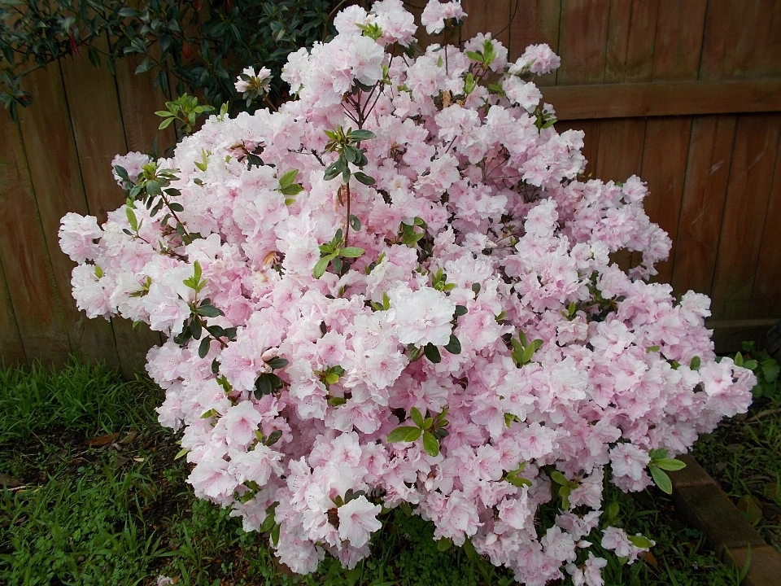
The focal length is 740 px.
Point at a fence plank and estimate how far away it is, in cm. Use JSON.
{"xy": [98, 172], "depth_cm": 249.2}
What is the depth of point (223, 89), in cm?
231.2
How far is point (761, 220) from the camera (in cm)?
267.1
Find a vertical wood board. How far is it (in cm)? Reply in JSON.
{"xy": [61, 202], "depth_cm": 251.9}
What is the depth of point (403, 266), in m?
1.722
